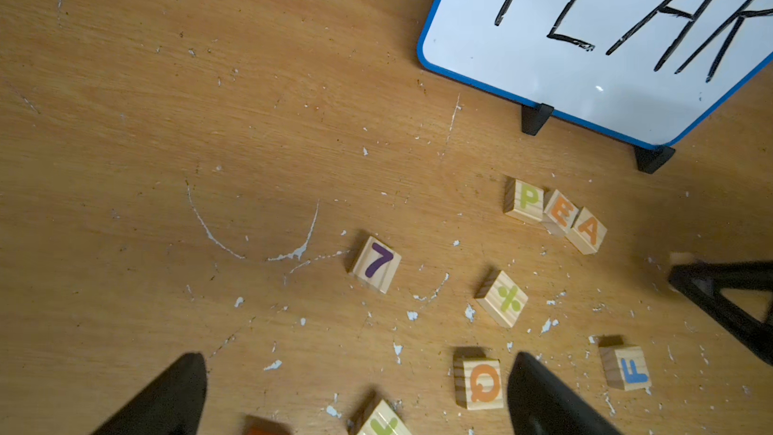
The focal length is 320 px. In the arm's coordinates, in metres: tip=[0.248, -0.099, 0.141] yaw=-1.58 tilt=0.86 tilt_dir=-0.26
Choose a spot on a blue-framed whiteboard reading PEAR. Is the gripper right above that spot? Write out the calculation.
Blue-framed whiteboard reading PEAR: at (498, 66)
Spot straight below the gripper: (291, 336)
Offset right in the image ≈ 0.177 m
Offset up in the image ≈ 0.218 m
Image right, in the arm's axes = (cos(yaw), sin(yaw)) = (cos(-1.58), sin(-1.58)) = (-0.009, -1.000)
Image up, in the arm's axes = (-sin(yaw), cos(yaw)) = (1.000, -0.009)
Move = offset right × image right + offset up × image up = 0.177 × (-0.009, -1.000) + 0.218 × (1.000, -0.009) = (0.216, -0.179) m
Target = tip + move = (0.248, -0.099) + (0.216, -0.179) = (0.464, -0.278) m
Length of the move = √(0.216² + (-0.179)²) = 0.281 m
Lined up (within 0.02 m)? 0.281 ≥ 0.02, so no
